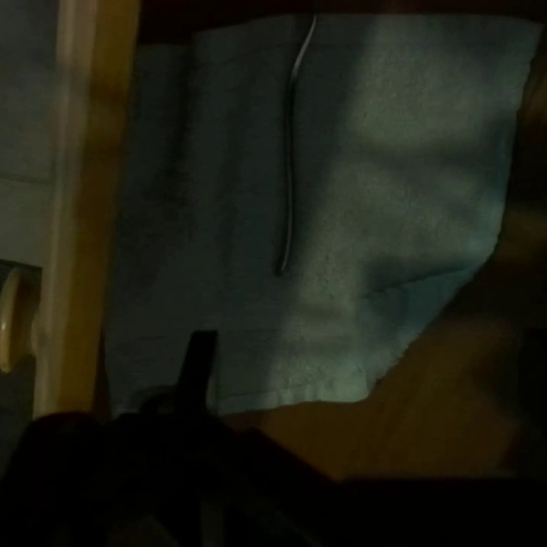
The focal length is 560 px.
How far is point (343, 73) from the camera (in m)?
0.276
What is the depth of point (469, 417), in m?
0.420
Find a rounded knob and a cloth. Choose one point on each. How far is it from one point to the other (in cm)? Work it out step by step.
Rounded knob: at (14, 339), depth ≈ 22.1 cm
Cloth: at (412, 78), depth ≈ 28.4 cm
Offset across the image ≈ 21.5 cm
Depth offset = 28.4 − 22.1 = 6.3 cm
Straight-line distance = √(offset across the image² + depth offset²) = √(21.5² + 6.3²) = 22.4 cm
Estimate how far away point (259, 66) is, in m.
0.260
